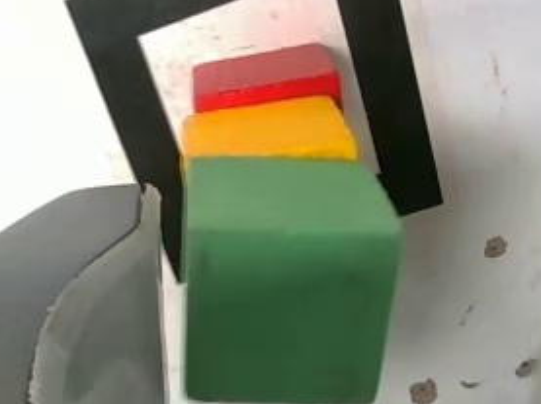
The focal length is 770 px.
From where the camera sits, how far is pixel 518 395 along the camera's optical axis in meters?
0.310

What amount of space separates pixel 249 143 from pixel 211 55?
66mm

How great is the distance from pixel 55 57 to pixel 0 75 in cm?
1.9

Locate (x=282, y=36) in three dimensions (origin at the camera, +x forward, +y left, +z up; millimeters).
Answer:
(248, -3, 52)

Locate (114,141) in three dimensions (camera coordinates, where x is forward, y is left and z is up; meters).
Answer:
(0.255, 0.053, 0.020)

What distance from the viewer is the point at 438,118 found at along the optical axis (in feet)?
0.865

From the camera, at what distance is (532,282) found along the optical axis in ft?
0.954

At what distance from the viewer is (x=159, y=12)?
0.241m

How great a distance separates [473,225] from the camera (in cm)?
28.0

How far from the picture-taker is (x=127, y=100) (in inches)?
9.85

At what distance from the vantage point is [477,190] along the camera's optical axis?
0.275 m

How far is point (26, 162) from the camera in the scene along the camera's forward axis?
0.835ft

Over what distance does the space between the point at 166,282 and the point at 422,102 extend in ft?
0.348

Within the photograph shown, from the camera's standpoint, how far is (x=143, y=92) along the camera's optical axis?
0.250 meters

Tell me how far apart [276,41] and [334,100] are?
40 millimetres

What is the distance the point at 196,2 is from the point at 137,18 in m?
0.019

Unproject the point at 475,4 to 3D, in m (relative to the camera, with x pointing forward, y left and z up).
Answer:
(0.251, -0.061, 0.060)
